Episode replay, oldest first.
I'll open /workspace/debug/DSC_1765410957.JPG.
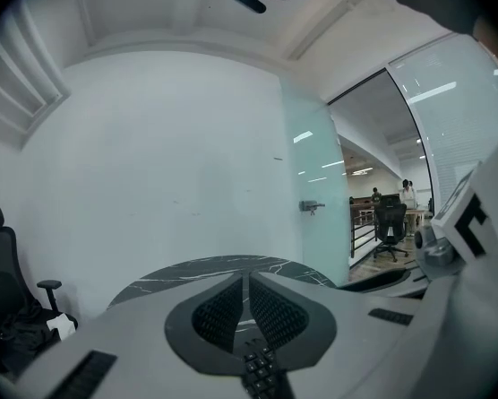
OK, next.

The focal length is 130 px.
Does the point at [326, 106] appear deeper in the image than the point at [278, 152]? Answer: yes
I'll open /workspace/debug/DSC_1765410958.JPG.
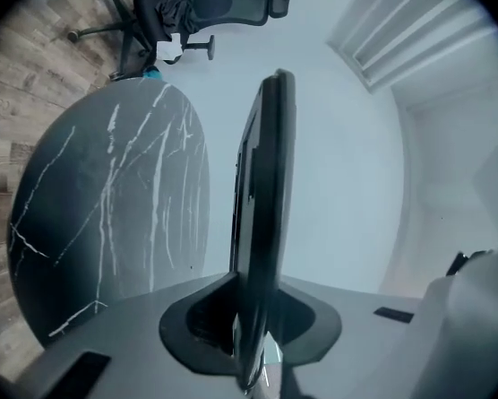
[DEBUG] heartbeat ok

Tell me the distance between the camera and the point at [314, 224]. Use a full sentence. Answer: The estimated depth of the point at [314, 224] from the camera is 86.4 cm.
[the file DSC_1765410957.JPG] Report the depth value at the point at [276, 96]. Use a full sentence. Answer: From where the picture was taken, the point at [276, 96] is about 117.0 cm away.
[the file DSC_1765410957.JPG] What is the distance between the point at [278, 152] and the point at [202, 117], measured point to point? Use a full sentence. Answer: Measured in 3D, the distance from the point at [278, 152] to the point at [202, 117] is 64.5 cm.
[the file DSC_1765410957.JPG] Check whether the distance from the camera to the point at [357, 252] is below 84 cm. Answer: no
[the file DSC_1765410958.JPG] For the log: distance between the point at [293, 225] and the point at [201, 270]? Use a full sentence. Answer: Measured point to point, the point at [293, 225] and the point at [201, 270] are 62.0 cm apart.
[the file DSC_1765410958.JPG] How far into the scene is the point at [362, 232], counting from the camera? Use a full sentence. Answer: Measured from the camera, the point at [362, 232] is 91.2 cm away.
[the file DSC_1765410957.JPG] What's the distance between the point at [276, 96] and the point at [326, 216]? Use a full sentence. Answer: The point at [276, 96] and the point at [326, 216] are 127.1 cm apart.
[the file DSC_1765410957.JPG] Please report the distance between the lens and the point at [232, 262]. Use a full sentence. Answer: The estimated depth of the point at [232, 262] from the camera is 70.9 cm.
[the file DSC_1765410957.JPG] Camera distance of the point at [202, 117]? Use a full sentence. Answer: In camera coordinates, the point at [202, 117] has a depth of 87.1 cm.
